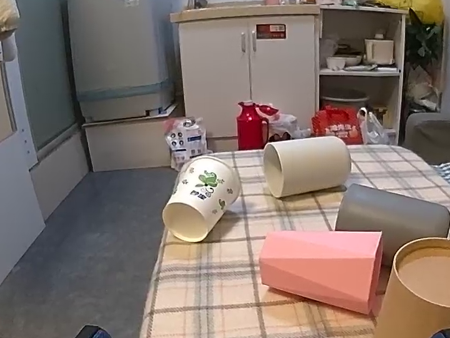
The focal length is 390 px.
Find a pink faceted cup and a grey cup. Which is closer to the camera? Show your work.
Pink faceted cup: pixel (321, 270), depth ≈ 29.9 cm
Grey cup: pixel (393, 219), depth ≈ 33.4 cm
Depths: 29.9 < 33.4
Answer: pink faceted cup
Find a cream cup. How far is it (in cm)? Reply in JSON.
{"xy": [307, 166], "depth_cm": 47.3}
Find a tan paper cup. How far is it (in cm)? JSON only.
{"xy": [434, 319], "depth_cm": 20.0}
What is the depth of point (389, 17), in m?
1.92
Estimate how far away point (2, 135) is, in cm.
117.2
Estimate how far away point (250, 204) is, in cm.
49.0
